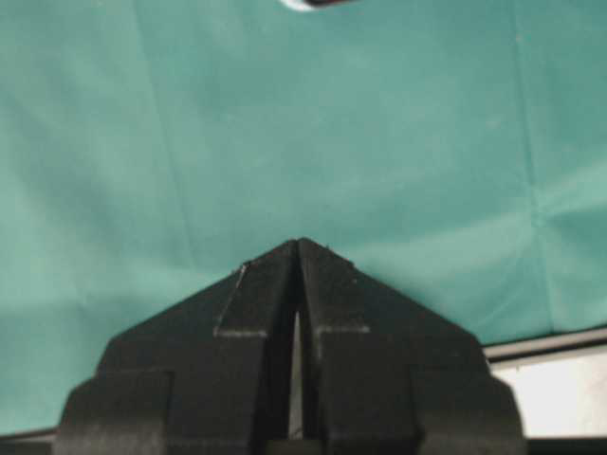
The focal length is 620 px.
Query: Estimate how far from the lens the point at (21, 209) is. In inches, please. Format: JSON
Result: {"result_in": 17.1}
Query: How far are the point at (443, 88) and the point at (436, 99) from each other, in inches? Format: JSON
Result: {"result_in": 0.3}
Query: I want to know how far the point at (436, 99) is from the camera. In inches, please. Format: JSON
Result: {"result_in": 16.0}
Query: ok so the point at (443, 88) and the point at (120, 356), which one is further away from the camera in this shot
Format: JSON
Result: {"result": "point at (443, 88)"}
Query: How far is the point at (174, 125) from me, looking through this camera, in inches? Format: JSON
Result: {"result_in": 16.4}
